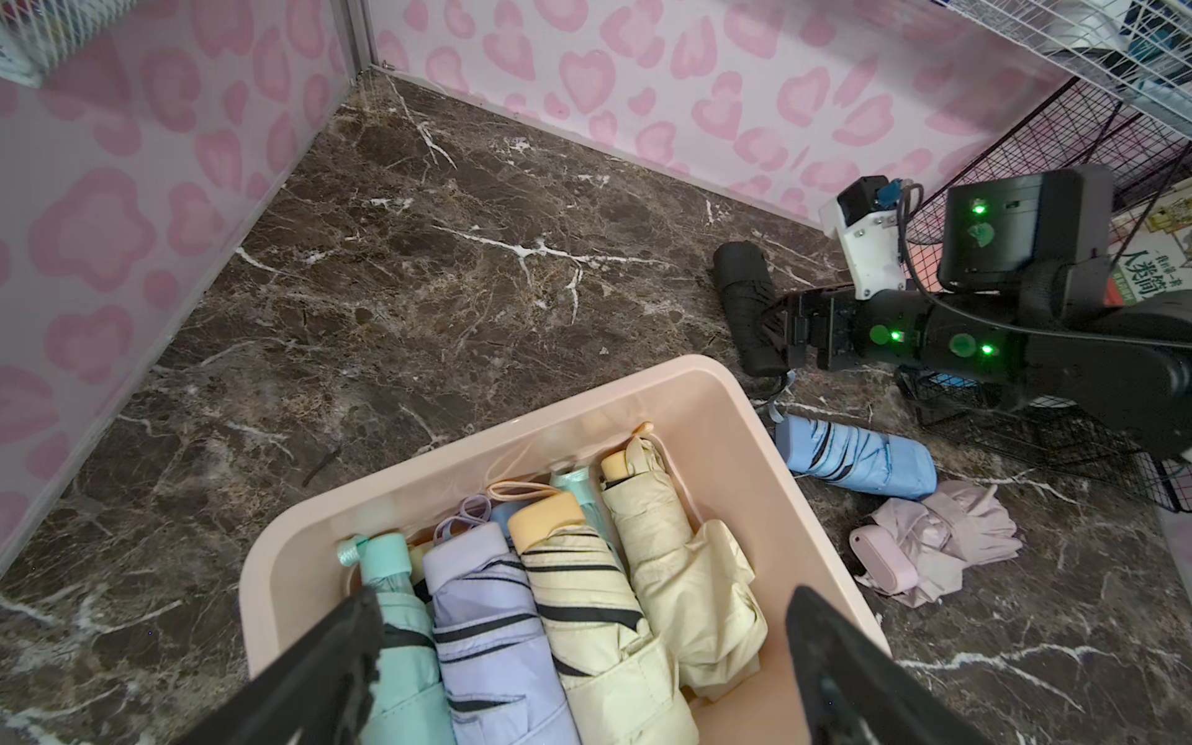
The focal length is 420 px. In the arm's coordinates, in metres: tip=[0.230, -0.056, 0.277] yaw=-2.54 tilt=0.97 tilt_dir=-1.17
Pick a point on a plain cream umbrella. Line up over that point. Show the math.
Plain cream umbrella: pixel (614, 663)
Spot straight below the gripper: (501, 604)
Gap right in the image ≈ 0.063 m
Gap up in the image ≈ -0.028 m
Image right, in the arm's axes = (cos(yaw), sin(yaw)) = (cos(-2.54), sin(-2.54)) = (-0.824, -0.566)
Image up, in the arm's axes = (-sin(yaw), cos(yaw)) = (0.566, -0.824)
Move = gap right × image right + gap up × image up = 0.063 × (-0.824, -0.566) + (-0.028) × (0.566, -0.824) = (-0.068, -0.013) m
Goal = tip + move = (0.230, -0.056) + (-0.068, -0.013) = (0.162, -0.069) m
Distance to move = √((-0.068)² + (-0.013)²) = 0.069 m
Lined up to begin with (within 0.02 m)? 0.069 ≥ 0.02, so no
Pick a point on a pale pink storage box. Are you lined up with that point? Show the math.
Pale pink storage box: pixel (730, 474)
Spot straight below the gripper: (501, 604)
Gap right in the image ≈ 0.155 m
Gap up in the image ≈ 0.077 m
Image right, in the arm's axes = (cos(yaw), sin(yaw)) = (cos(-2.54), sin(-2.54)) = (-0.824, -0.566)
Image up, in the arm's axes = (-sin(yaw), cos(yaw)) = (0.566, -0.824)
Move = gap right × image right + gap up × image up = 0.155 × (-0.824, -0.566) + 0.077 × (0.566, -0.824) = (-0.084, -0.151) m
Goal = tip + move = (0.230, -0.056) + (-0.084, -0.151) = (0.146, -0.207) m
Distance to move = √((-0.084)² + (-0.151)²) = 0.173 m
Lined up (within 0.02 m)? 0.173 ≥ 0.02, so no
